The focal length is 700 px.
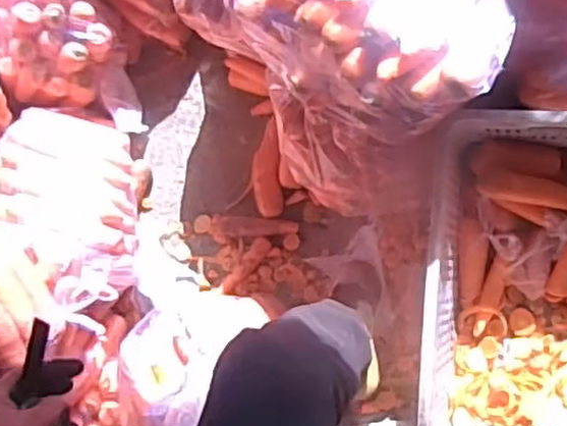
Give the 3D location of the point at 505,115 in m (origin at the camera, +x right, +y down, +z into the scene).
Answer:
(0.319, -0.141, 0.978)

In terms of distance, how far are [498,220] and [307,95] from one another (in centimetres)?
39.8

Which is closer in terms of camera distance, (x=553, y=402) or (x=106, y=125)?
(x=553, y=402)

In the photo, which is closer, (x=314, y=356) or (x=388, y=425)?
(x=314, y=356)

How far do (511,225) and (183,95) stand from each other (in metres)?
0.724

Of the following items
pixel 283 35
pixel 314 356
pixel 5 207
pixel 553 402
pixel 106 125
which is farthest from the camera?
pixel 106 125

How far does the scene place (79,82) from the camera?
141.7cm

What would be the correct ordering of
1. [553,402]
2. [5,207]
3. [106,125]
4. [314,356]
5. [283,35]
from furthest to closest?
[106,125], [5,207], [553,402], [283,35], [314,356]

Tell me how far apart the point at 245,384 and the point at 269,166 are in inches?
28.55

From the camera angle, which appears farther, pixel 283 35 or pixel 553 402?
pixel 553 402

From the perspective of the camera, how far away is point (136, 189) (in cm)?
143.4

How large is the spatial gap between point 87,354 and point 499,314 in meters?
0.758

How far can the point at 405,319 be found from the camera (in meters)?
1.273

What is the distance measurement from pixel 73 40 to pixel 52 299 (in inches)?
18.72

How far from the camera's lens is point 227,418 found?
2.215ft

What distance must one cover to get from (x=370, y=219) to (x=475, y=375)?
1.154 ft

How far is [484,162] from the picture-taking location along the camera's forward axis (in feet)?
3.667

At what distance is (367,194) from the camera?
112.3 centimetres

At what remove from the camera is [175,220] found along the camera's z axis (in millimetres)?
1479

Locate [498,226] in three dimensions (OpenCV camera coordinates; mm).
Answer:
(362, 22, 1142)

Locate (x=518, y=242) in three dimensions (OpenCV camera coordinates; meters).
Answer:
(0.395, 0.048, 1.130)

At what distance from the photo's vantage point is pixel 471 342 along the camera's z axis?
1.207 m

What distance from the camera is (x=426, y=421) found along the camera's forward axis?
0.983 m
